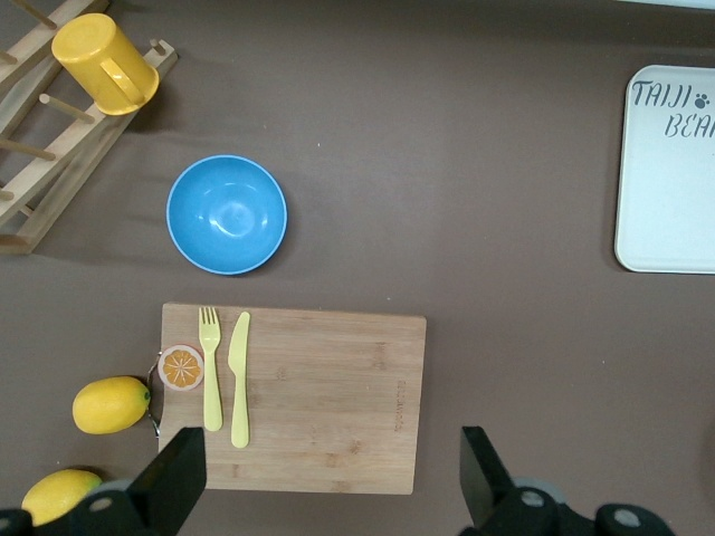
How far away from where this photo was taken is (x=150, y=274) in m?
0.538

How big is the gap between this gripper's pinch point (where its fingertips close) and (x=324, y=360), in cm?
38.6

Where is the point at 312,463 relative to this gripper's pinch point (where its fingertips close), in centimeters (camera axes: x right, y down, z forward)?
(-5.2, 18.4, 39.0)

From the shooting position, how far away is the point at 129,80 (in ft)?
1.401

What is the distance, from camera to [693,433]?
600 mm

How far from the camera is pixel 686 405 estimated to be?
1.956 feet

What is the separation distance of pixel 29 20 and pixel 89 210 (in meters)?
0.229

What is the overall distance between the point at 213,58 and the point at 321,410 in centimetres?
45.5

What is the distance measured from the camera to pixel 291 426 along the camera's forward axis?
550mm

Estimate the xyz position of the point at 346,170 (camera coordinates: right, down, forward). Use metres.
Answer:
(-0.018, -0.129, 0.544)

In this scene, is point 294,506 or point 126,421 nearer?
point 126,421

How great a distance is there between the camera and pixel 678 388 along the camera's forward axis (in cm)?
59.4

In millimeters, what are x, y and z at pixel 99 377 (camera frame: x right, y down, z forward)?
(-331, 133, 544)

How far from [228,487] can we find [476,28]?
66.3 centimetres

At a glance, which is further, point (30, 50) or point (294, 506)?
point (294, 506)

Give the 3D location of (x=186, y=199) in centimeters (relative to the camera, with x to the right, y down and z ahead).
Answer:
(-20.1, -8.4, 49.5)

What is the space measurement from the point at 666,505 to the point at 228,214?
2.351 feet

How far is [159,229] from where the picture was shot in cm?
53.5

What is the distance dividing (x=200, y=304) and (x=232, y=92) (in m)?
0.265

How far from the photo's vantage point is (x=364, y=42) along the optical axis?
0.533 metres

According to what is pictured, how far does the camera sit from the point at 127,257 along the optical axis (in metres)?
0.535

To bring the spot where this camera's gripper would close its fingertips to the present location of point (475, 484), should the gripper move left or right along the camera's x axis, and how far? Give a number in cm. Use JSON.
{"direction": "right", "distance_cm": 4.4}

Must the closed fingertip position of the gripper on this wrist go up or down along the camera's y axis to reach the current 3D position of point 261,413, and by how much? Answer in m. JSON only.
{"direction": "down", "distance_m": 0.116}

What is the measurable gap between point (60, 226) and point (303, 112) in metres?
0.329

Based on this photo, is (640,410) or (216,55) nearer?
(216,55)
